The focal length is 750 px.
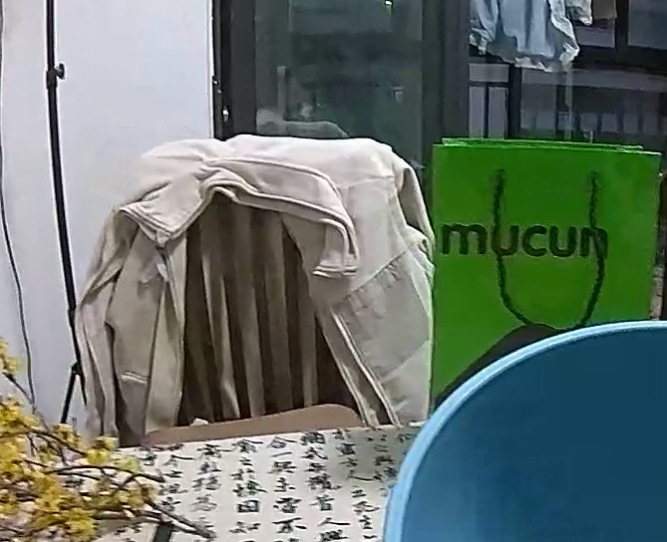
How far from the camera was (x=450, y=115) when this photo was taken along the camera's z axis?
6.973ft

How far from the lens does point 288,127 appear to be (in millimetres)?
2148

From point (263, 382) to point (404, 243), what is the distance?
36.7cm

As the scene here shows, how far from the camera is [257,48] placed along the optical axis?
2080 millimetres

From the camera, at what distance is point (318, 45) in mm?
2103

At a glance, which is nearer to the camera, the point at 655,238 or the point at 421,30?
the point at 655,238

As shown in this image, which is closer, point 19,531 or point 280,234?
point 19,531

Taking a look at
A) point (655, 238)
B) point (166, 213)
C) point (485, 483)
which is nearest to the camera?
point (485, 483)

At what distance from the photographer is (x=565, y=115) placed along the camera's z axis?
375.8cm

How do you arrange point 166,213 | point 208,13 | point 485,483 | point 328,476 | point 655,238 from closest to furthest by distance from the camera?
point 485,483, point 655,238, point 328,476, point 166,213, point 208,13

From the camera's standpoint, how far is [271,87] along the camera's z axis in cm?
211.6

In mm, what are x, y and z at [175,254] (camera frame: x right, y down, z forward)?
(-277, -35, 1298)

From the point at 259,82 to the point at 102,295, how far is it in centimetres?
100.7

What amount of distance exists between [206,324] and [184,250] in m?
0.143

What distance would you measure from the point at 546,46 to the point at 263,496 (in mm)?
2353

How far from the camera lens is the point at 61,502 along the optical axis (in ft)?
1.752

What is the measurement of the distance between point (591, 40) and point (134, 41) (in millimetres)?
2671

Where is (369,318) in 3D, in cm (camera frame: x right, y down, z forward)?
(6.3, 8.3, 130.9)

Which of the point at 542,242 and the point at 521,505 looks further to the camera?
the point at 542,242

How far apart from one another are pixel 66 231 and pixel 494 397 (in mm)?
1772

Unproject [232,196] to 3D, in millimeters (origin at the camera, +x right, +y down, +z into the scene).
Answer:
(-178, -133, 1309)

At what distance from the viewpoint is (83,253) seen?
6.053 ft

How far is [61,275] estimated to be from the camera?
6.071 ft
